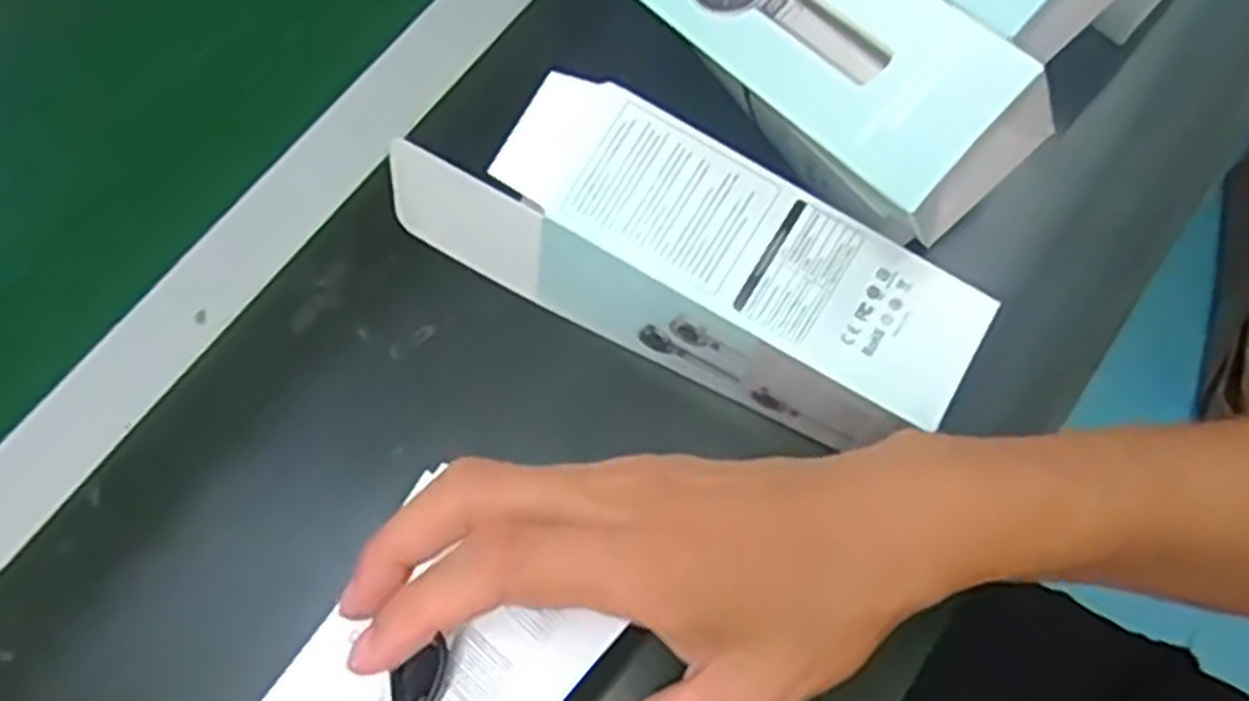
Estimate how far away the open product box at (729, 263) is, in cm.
38.6
